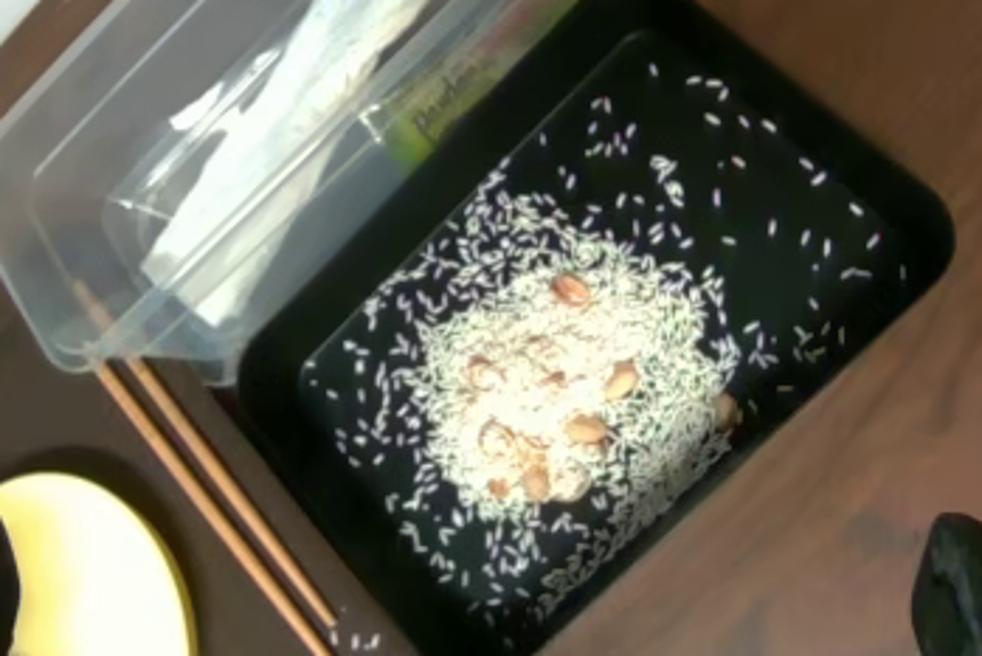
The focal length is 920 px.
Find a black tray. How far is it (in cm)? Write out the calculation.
Position in the image: (814, 190)
Endpoints: (332, 539), (805, 96)
Size in the image = sqrt((805 - 332)^2 + (539 - 96)^2) = 648 px
Actual size ≈ 28.7 cm
Distance = focal length * actual size / size in the image = 920 * 28.7 / 648 = 40.7 cm
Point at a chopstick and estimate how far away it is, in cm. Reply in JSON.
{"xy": [288, 612], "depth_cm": 43.1}
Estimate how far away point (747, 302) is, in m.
0.387
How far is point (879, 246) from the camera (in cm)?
37.4
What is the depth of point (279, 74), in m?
0.474
